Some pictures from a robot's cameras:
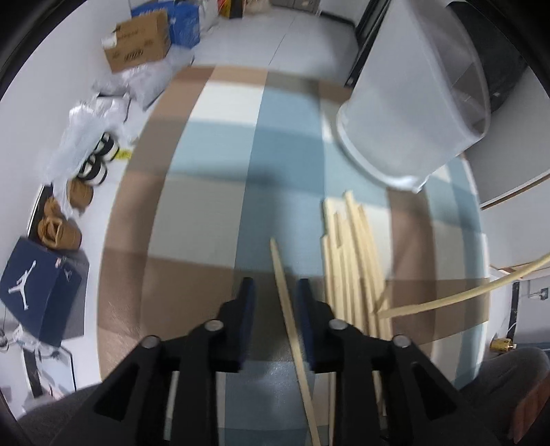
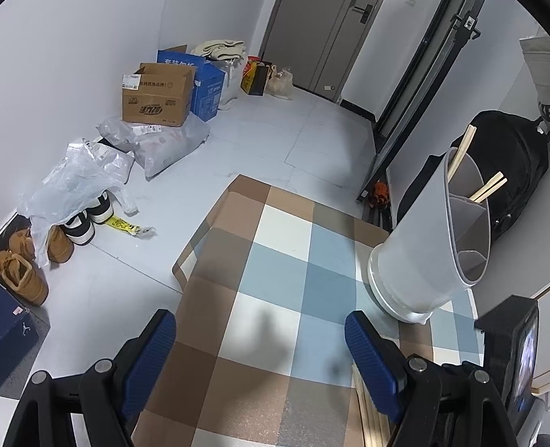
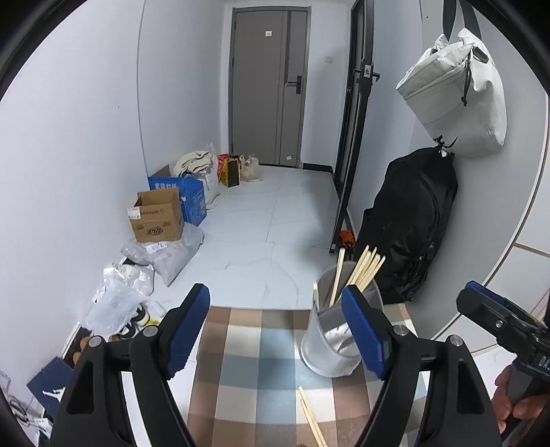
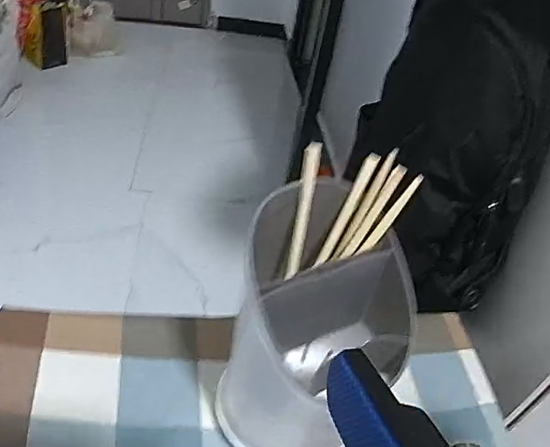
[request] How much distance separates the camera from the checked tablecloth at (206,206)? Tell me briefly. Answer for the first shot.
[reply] The depth is 14.5 centimetres.
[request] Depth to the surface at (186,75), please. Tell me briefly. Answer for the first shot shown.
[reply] The depth is 17.7 centimetres.
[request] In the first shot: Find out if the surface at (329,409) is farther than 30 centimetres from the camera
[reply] No
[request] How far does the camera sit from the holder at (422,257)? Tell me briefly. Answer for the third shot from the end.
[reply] Its depth is about 20.6 centimetres.
